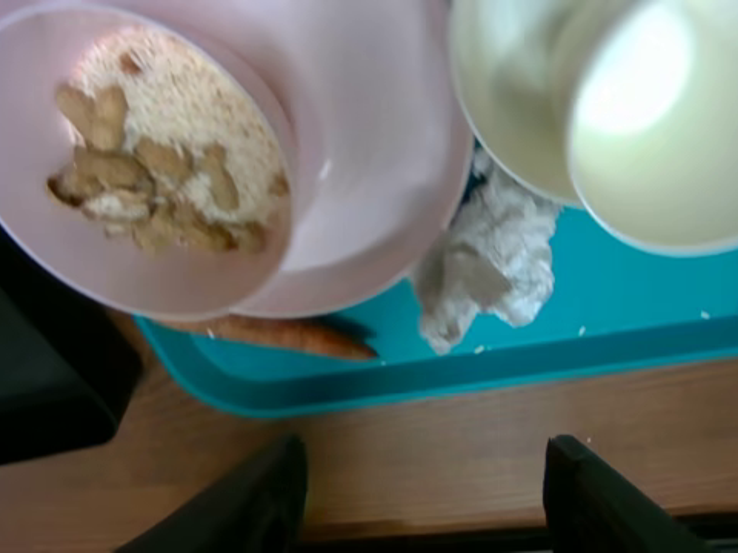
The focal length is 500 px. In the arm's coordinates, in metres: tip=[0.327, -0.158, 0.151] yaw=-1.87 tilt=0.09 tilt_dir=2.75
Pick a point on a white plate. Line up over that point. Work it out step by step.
White plate: pixel (349, 56)
Going straight down, the gripper lands at: (430, 185)
Gap right in the image ≈ -0.033 m
Gap up in the image ≈ 0.052 m
Image right, in the arm's axes = (cos(yaw), sin(yaw)) = (cos(-1.87), sin(-1.87)) = (-0.295, -0.956)
Image up, in the arm's axes = (-sin(yaw), cos(yaw)) = (0.956, -0.295)
Move = gap right · image right + gap up · image up = -0.033 · (-0.295, -0.956) + 0.052 · (0.956, -0.295) = (0.059, 0.016) m
Target = tip + move = (0.327, -0.158) + (0.059, 0.016) = (0.386, -0.142) m
Length of the move = √(0.059² + 0.016²) = 0.061 m
Already lined up (within 0.02 m)? 0.061 ≥ 0.02, so no
